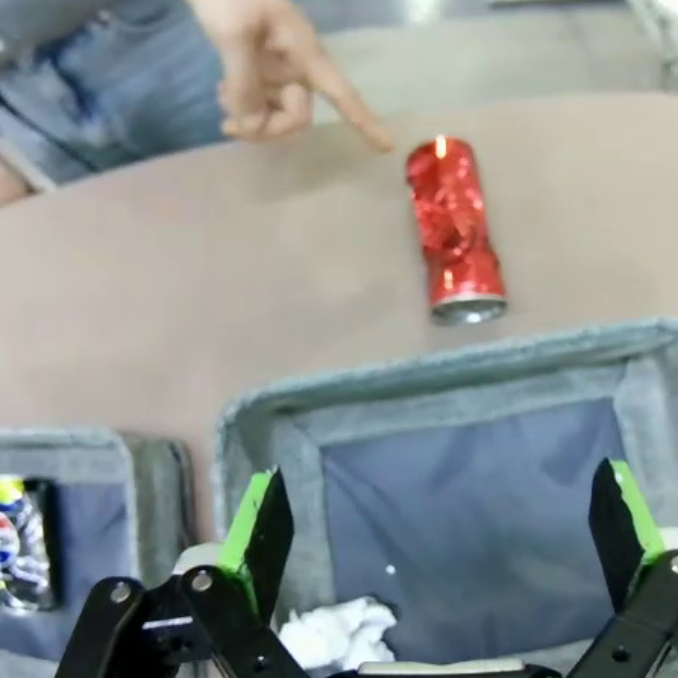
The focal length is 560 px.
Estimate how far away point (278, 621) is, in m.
0.313
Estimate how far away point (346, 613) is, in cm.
31.2
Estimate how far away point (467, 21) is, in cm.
160.3
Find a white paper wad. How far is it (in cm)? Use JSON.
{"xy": [339, 631], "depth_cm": 30.3}
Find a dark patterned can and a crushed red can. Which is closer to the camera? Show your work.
Dark patterned can: pixel (17, 540), depth ≈ 32.6 cm
Crushed red can: pixel (454, 231), depth ≈ 36.1 cm
Comparison: 32.6 < 36.1
Closer to the camera: dark patterned can
